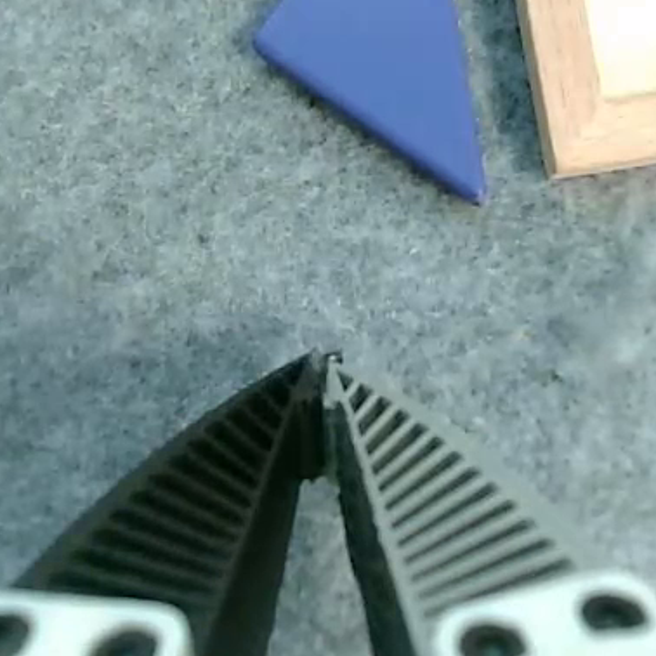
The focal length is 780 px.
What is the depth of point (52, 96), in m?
0.141
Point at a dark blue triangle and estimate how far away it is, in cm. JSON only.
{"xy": [394, 33], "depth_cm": 12.8}
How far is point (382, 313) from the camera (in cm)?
13.3
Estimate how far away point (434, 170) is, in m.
0.127
